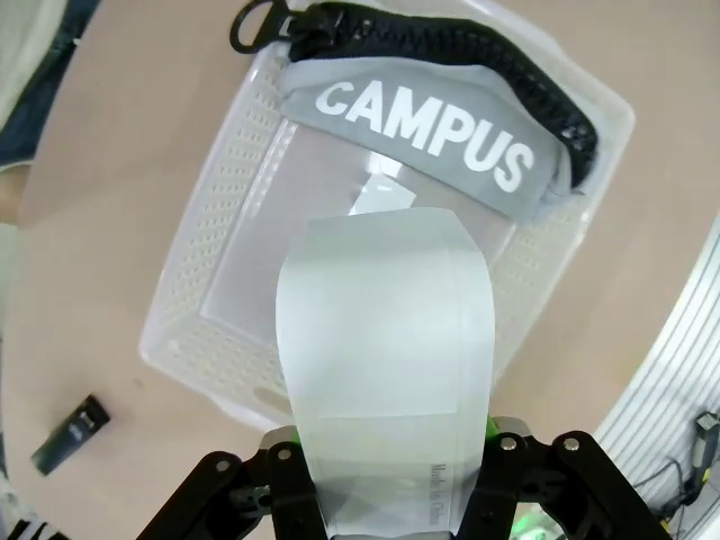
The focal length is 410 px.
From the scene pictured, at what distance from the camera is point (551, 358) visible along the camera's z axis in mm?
316

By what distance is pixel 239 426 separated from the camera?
334 millimetres

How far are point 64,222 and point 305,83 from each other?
10.28 inches

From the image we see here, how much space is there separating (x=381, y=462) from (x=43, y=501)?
0.603 meters

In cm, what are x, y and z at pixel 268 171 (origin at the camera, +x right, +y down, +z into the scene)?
(-6.7, -7.6, 28.5)

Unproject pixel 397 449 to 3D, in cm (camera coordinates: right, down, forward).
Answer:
(0.9, 4.0, 8.9)

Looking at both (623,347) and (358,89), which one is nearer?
(358,89)

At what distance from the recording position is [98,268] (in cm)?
30.6

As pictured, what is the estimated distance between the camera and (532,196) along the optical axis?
0.799 feet

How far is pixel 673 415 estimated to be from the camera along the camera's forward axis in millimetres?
490

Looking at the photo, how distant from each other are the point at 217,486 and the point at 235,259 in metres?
0.230

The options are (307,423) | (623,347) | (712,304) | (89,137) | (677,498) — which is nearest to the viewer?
(307,423)

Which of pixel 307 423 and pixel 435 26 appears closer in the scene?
pixel 307 423

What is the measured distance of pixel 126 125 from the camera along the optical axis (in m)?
0.280

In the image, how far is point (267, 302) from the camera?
306 mm

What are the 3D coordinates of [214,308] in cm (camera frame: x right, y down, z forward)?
(-11.5, 2.6, 30.8)

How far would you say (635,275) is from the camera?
0.981 feet

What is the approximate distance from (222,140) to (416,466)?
0.192 meters

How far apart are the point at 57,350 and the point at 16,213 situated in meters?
0.148

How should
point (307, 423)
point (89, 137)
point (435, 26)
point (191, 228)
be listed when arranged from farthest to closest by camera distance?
point (89, 137)
point (191, 228)
point (435, 26)
point (307, 423)

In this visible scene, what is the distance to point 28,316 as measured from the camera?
31.9 centimetres

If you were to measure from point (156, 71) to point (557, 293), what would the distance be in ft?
1.211

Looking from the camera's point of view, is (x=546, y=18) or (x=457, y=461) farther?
(x=546, y=18)
